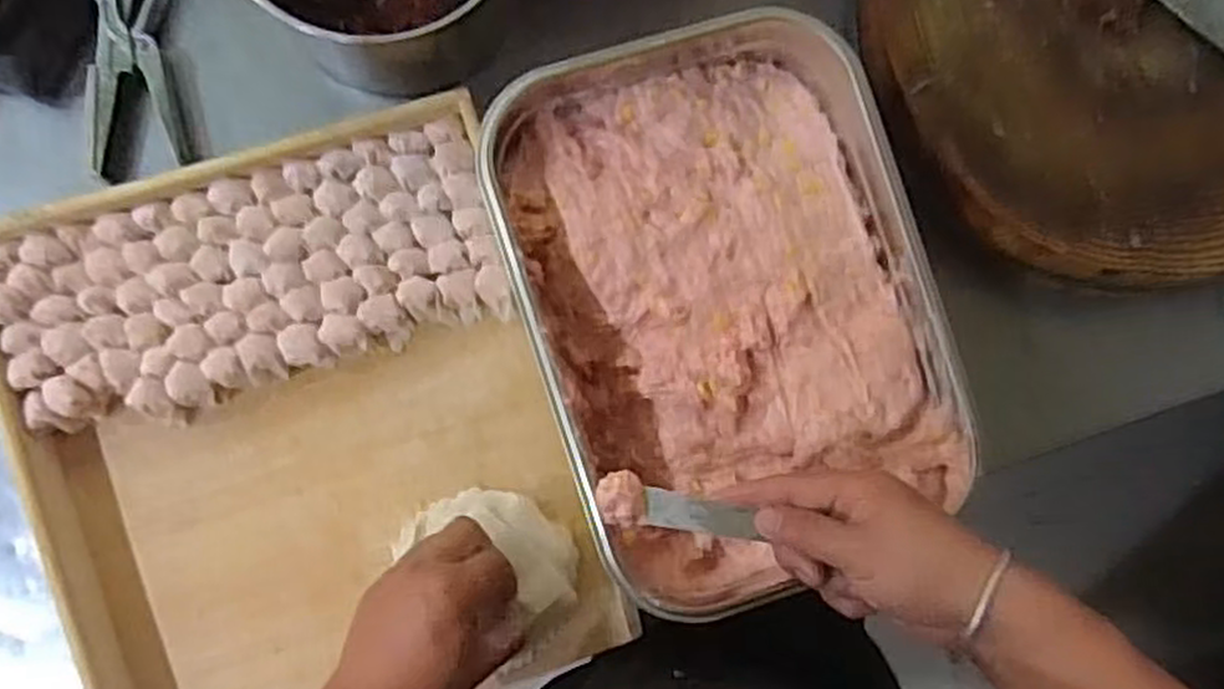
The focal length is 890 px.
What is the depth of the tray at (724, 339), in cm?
58.9
